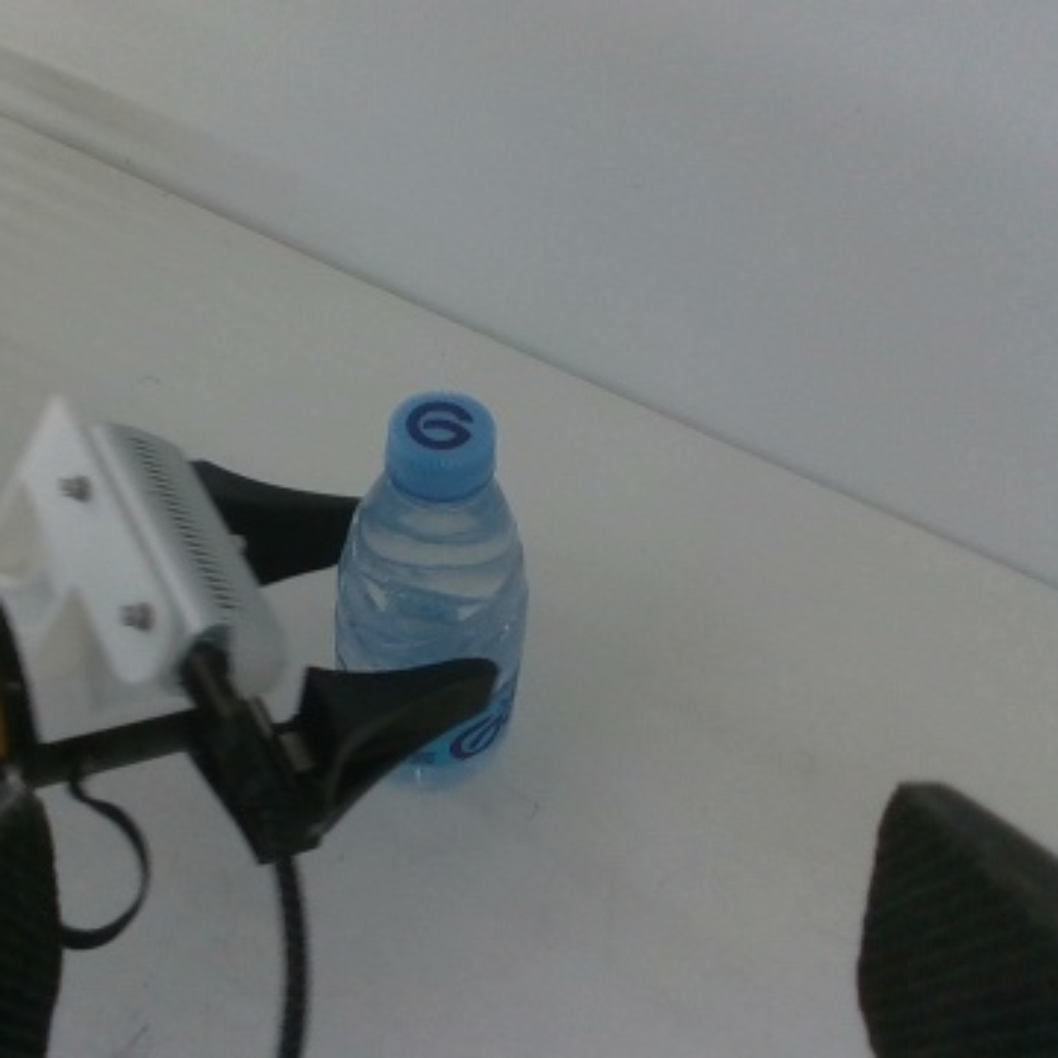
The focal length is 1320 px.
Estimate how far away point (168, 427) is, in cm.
60.8
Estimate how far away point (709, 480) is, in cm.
60.5
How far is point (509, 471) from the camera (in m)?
0.60
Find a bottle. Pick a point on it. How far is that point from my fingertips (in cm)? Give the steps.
Where the fingertips would meet: pixel (454, 894), depth ≈ 11.9 cm
Bottle: pixel (433, 583), depth ≈ 39.9 cm
Ahead = object depth - fingertip depth = 39.9 - 11.9 = 28.0 cm
Right of the fingertips ≈ 1.1 cm
Down from the fingertips ≈ -1.8 cm
Straight-line distance = sqrt(ahead^2 + right^2 + down^2) = sqrt(28.0^2 + 1.1^2 + (-1.8)^2) = 28.1 cm
